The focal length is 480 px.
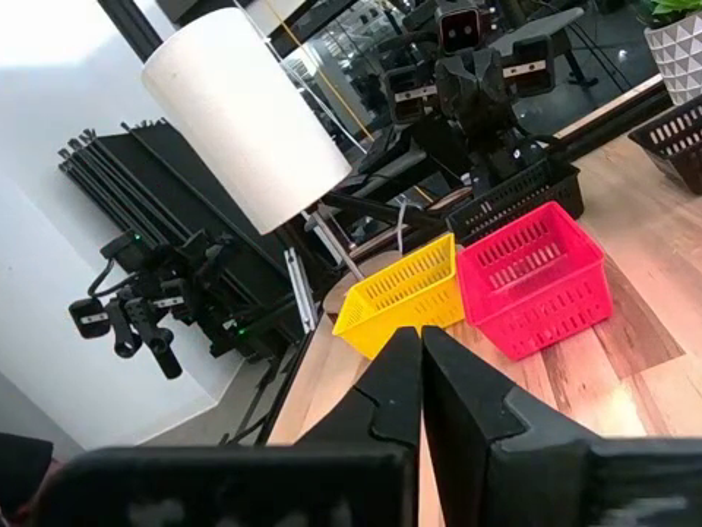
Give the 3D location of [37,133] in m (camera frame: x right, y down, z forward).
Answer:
(-1.804, -0.746, 2.829)

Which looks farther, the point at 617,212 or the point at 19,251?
the point at 19,251

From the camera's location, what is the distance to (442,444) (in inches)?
3.26

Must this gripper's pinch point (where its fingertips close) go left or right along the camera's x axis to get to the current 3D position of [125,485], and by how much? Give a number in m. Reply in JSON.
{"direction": "left", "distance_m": 0.034}

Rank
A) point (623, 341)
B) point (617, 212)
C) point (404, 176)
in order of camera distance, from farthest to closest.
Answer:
point (404, 176)
point (617, 212)
point (623, 341)

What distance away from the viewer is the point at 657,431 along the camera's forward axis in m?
0.26

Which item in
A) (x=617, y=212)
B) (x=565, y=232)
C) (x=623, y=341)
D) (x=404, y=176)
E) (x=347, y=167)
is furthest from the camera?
(x=404, y=176)

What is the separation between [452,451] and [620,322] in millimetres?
334

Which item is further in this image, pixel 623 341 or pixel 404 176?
pixel 404 176

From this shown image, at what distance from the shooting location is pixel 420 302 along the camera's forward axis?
48.2 centimetres

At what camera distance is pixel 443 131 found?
3.469 feet

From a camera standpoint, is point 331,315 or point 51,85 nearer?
point 331,315

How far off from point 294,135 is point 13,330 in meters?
3.10

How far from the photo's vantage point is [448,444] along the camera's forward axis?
0.08 meters

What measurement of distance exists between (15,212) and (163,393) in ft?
4.61

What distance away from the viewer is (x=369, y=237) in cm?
89.9

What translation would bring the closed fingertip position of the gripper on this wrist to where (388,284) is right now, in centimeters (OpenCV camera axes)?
(3.1, 0.8, 49.1)

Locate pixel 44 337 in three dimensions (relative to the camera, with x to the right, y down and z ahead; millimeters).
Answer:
(-1849, 447, 2966)

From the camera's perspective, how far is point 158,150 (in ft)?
10.59

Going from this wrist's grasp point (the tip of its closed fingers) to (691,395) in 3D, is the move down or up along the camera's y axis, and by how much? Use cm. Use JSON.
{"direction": "down", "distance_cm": 5.9}

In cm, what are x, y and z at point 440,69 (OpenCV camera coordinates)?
(10.0, -21.3, 52.0)

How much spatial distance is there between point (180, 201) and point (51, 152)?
750 mm

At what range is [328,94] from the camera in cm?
372.4

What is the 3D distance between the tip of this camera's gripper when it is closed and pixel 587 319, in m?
0.31

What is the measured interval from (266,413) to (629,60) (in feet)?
11.90

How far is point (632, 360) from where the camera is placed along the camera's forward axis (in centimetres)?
31.4

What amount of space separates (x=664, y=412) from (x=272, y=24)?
3922 millimetres
